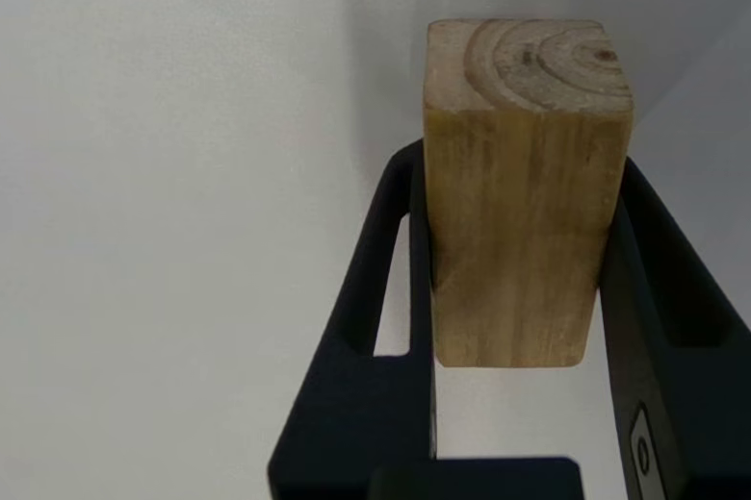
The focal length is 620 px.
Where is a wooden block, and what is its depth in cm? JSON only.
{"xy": [526, 188], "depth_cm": 9.3}
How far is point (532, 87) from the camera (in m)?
0.09
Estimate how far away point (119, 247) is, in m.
0.15
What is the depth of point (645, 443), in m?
0.07
